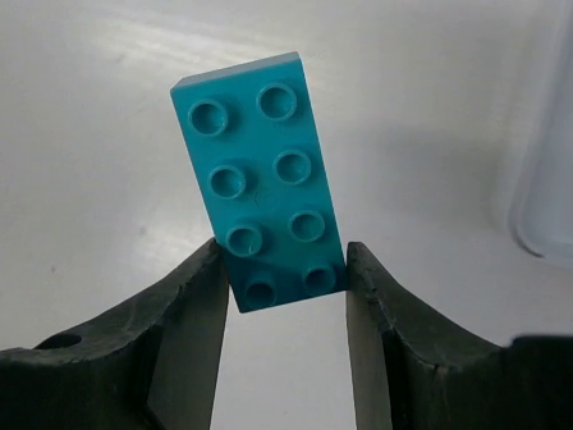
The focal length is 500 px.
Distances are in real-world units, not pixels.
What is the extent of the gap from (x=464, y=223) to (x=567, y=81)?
0.082m

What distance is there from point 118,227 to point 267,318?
9.9 cm

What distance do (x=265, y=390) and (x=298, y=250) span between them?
6.72 inches

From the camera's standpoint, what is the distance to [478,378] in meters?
0.043

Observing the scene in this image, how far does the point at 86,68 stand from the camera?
0.909 ft

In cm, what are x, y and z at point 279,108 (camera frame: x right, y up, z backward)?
(-0.2, 2.8, -13.0)

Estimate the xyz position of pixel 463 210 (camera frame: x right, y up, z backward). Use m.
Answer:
(0.089, 0.002, -0.249)

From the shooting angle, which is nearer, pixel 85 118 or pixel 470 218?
pixel 470 218

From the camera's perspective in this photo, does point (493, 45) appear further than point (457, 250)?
No

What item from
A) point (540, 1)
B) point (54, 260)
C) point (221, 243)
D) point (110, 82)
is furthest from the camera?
point (54, 260)

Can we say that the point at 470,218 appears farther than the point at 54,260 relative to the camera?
No

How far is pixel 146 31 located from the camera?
26.7 cm

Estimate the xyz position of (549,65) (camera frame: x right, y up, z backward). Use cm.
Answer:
(12.3, 7.0, -22.6)

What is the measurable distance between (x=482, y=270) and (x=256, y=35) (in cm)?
16.7

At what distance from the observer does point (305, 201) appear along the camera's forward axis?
139 millimetres

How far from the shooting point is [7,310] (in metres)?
0.314

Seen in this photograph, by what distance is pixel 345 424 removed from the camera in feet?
0.970

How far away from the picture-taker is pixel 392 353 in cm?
7.2

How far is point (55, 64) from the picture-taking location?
0.281m

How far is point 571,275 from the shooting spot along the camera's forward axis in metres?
0.244

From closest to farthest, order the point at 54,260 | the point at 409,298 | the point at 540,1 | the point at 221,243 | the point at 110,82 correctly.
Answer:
the point at 409,298 < the point at 221,243 < the point at 540,1 < the point at 110,82 < the point at 54,260

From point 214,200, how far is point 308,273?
33 millimetres

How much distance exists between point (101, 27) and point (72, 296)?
0.155 metres
